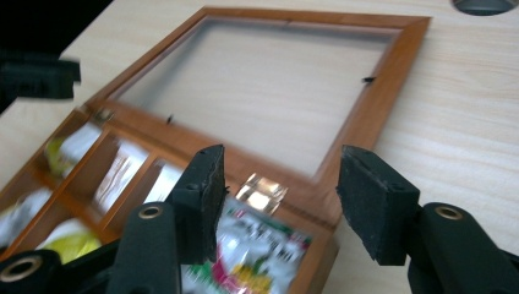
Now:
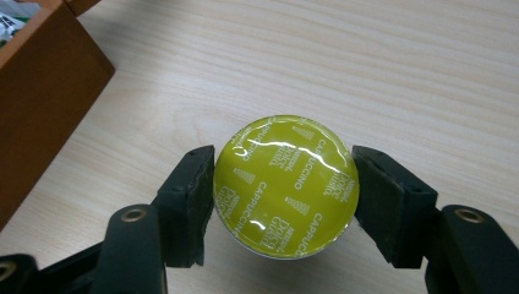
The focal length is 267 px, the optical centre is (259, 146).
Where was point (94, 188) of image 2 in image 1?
out of view
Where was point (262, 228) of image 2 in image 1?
out of view
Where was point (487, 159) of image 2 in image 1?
out of view
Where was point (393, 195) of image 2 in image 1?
on the gripper
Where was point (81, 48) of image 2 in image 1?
[330, 254]
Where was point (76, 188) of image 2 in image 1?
out of view
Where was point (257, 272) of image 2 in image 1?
out of view
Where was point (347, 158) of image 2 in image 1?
moved
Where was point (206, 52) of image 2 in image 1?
hidden
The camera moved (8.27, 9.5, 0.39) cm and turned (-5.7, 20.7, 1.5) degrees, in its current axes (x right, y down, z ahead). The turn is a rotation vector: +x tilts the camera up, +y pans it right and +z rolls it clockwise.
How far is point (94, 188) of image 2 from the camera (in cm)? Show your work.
Same point in image 1: out of view, so can't triangulate
Estimated depth ~ 14.6 cm
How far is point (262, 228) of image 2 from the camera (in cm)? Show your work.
Same point in image 1: out of view, so can't triangulate
Estimated depth ~ 8.1 cm
